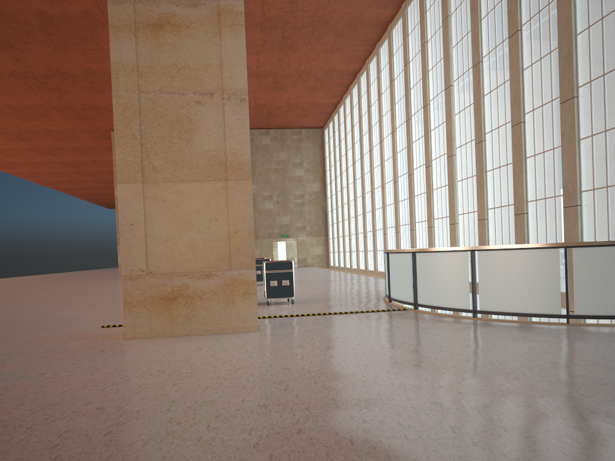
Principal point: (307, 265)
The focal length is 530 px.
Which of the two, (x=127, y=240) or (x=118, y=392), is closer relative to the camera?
(x=118, y=392)

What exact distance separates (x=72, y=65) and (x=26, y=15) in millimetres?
8883

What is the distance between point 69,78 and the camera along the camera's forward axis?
44.8 m

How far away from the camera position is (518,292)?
12094 mm

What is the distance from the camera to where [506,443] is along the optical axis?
4756 millimetres

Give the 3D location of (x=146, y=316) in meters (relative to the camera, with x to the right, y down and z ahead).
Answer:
(-3.65, 1.15, 12.08)

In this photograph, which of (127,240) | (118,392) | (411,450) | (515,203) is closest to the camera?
(411,450)

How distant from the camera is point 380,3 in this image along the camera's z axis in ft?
110

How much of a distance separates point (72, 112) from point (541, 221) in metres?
50.4

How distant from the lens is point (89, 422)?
5905 millimetres

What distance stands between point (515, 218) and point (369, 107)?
81.6ft

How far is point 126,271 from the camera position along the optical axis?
39.4ft

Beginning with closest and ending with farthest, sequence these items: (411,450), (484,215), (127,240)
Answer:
(411,450), (127,240), (484,215)

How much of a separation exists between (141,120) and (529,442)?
10.5m

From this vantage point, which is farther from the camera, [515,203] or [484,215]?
[484,215]

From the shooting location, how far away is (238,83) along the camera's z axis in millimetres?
12242

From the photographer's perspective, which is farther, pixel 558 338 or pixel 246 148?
pixel 246 148

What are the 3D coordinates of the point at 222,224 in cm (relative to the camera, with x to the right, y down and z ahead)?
(-196, -94, 1229)

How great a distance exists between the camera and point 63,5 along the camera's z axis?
3205 centimetres

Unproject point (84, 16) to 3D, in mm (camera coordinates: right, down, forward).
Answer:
(-14092, -15767, 33658)

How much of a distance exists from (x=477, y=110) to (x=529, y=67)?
421 centimetres

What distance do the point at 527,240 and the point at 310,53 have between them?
2737 cm

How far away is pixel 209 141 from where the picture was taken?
1221 cm
